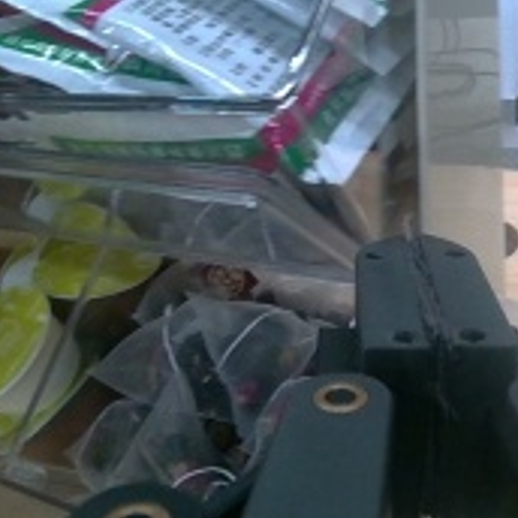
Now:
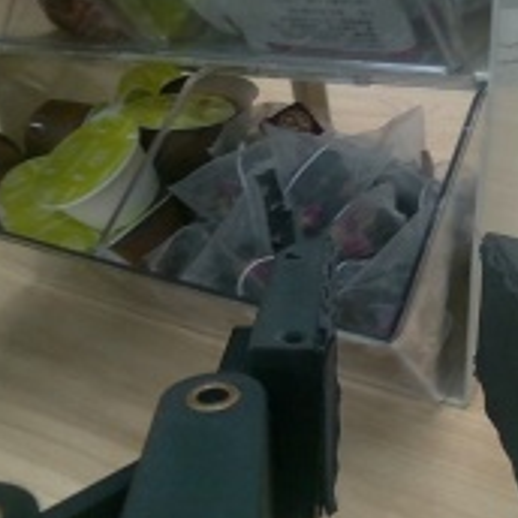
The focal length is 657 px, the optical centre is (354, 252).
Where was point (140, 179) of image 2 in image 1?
[59, 356]
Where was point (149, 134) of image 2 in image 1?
[65, 305]
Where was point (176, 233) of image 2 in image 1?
[103, 412]
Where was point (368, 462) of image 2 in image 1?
out of view
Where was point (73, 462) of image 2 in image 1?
out of view
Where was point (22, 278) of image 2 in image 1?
out of view
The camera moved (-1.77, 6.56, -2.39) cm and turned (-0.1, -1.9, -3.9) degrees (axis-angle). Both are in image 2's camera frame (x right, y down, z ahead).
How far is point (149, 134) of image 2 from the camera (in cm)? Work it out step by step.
Match in image 1: (65, 305)
Lens distortion: small
With the camera's turn undone = (65, 305) rotated by (0.1, 1.9, 3.9) degrees = (88, 284)
Parallax in y = 284 - 134 = 150 px
Pixels from centre = 284 - 252 = 32 px
Depth = (focal length * move down - pixels from centre * move ahead) / parallax = (657 * 6.56 - 32 * (-2.39)) / 150 = (4309.92 - (-76.48)) / 150 = 4386.4 / 150 = 29.2 cm
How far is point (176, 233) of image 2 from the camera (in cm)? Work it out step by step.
Match in image 1: (103, 412)
Lens distortion: small
With the camera's turn undone = (103, 412) rotated by (0.1, 1.9, 3.9) degrees = (118, 392)
Parallax in y = 392 - 233 = 159 px
Pixels from centre = 392 - 252 = 140 px
Depth = (focal length * move down - pixels from centre * move ahead) / parallax = (657 * 6.56 - 140 * (-2.39)) / 159 = (4309.92 - (-334.6)) / 159 = 4644.52 / 159 = 29.2 cm
